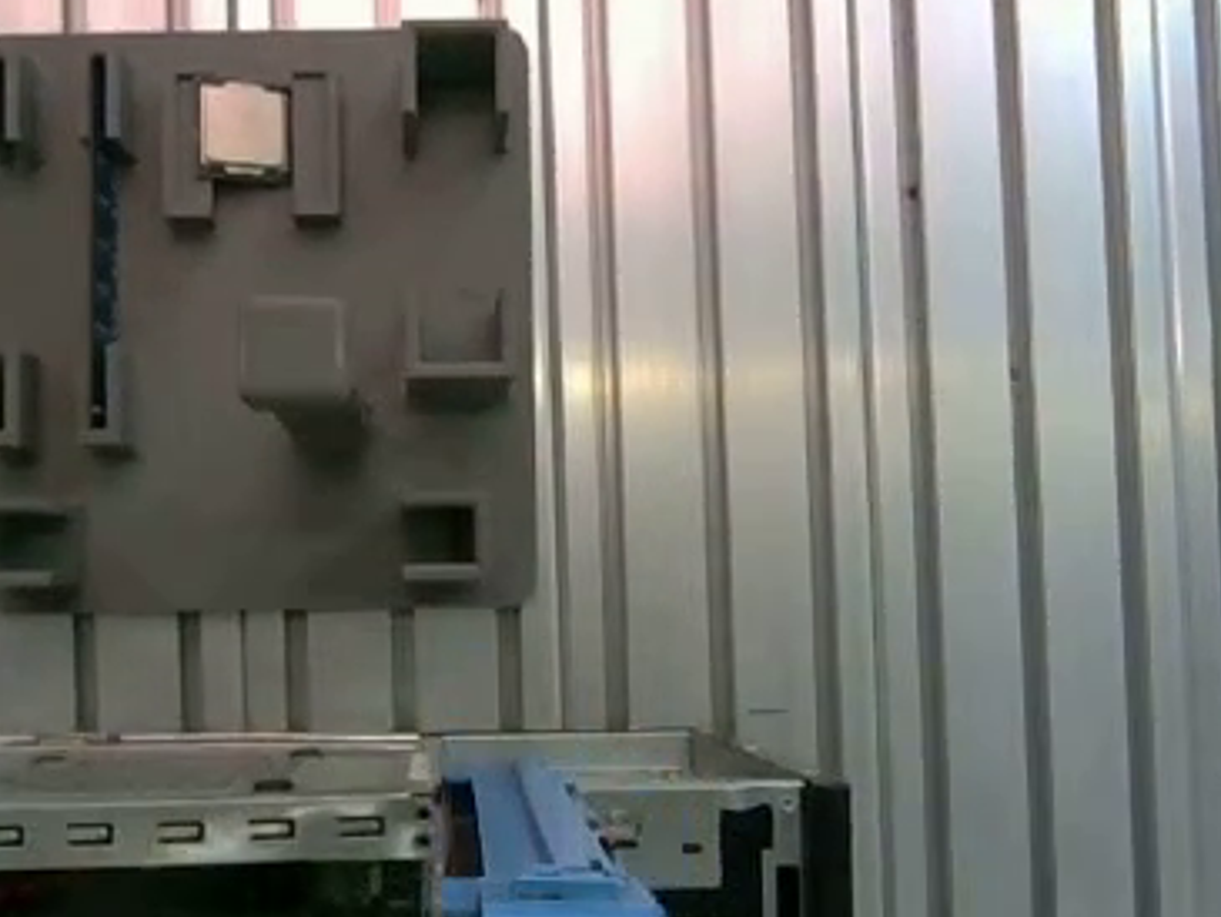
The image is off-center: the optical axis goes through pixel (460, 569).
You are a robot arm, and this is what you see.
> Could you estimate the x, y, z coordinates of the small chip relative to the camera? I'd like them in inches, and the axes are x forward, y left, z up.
(19.2, 3.2, 6.4)
